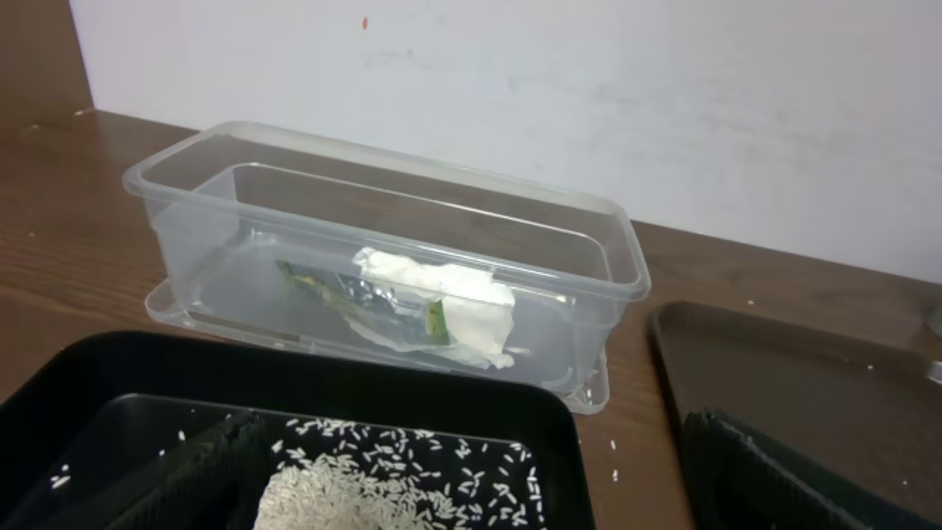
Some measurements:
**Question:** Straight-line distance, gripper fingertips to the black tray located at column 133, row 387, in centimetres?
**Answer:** 26.2

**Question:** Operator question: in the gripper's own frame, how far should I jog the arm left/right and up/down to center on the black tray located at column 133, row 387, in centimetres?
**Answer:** 19.3 left, 10.8 down

